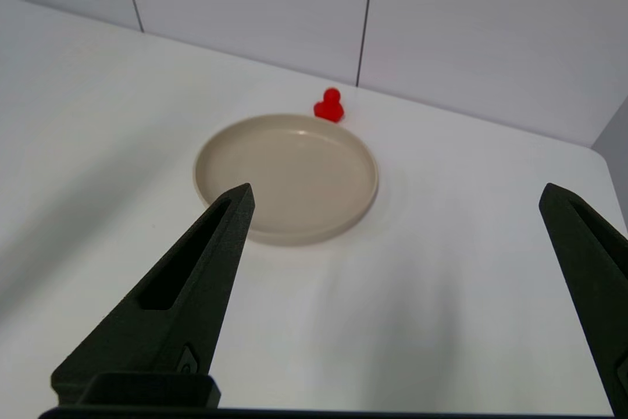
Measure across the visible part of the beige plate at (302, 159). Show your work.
Physical size: about 20.6 cm
Edge pixels: (195, 179), (377, 179)
Size in the image = 377 - 195 = 182 px
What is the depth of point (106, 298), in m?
0.329
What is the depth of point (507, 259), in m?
0.422
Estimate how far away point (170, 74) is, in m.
0.605
